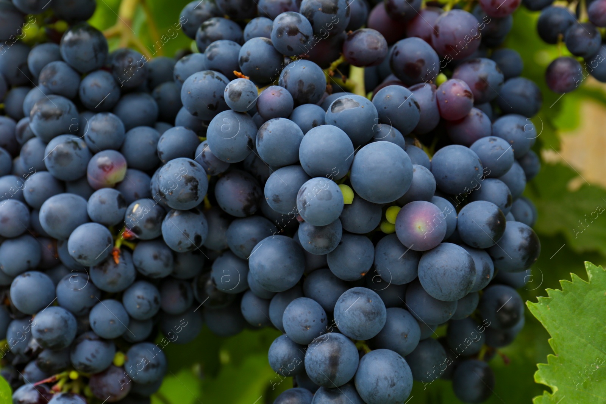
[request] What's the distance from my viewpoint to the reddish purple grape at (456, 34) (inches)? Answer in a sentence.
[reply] The distance between the lens and the reddish purple grape at (456, 34) is 8.2in.
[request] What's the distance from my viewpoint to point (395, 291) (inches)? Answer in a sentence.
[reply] The distance between the lens and point (395, 291) is 7.4in.
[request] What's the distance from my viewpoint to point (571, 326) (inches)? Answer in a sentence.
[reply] The distance between the lens and point (571, 326) is 7.5in.
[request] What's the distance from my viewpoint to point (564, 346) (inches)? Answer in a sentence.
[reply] The distance between the lens and point (564, 346) is 7.4in.
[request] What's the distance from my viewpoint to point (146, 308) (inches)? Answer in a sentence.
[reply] The distance between the lens and point (146, 308) is 7.9in.
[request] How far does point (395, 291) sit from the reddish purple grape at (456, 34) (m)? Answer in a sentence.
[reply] The Euclidean distance from the reddish purple grape at (456, 34) to point (395, 291) measures 0.078m.
